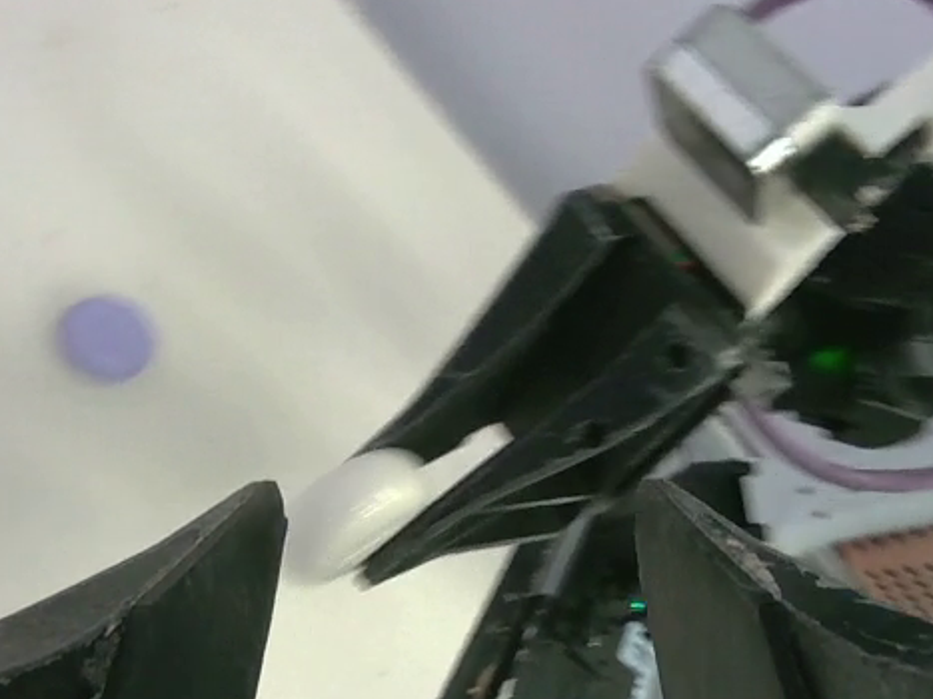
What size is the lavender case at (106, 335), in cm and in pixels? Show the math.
Physical size ≈ 4.9 cm
Opposite edges: (106, 296), (106, 382)
Size in pixels = 382 − 296 = 86 px
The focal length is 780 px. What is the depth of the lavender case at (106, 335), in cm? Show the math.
Distance = focal length × physical size ÷ size in pixels = 780 × 4.9 ÷ 86 = 44.4 cm
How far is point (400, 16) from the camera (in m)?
0.76
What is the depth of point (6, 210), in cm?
42.9
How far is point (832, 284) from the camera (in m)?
0.26
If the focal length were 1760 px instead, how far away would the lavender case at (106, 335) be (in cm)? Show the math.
Distance = focal length × physical size ÷ size in pixels = 1760 × 4.9 ÷ 86 = 100.3 cm
